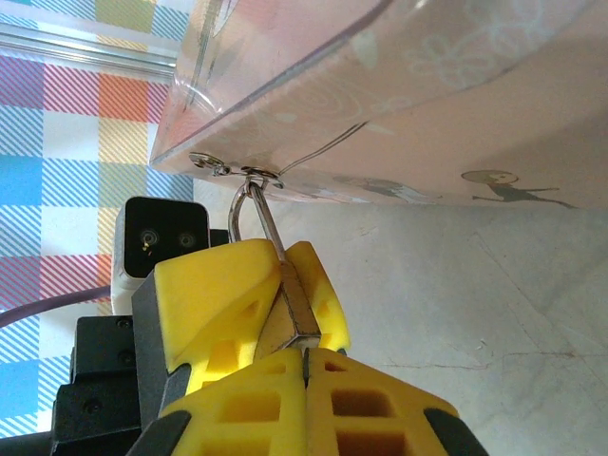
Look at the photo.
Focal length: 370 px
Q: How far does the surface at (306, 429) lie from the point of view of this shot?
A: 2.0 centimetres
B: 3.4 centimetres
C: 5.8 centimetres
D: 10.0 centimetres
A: C
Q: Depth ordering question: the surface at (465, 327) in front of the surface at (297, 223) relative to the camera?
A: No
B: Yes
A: B
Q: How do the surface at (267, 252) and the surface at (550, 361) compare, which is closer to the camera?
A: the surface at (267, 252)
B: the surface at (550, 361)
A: A
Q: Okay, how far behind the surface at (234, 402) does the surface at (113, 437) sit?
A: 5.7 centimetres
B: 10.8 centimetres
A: A
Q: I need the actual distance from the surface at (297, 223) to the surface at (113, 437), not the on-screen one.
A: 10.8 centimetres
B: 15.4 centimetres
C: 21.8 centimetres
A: C
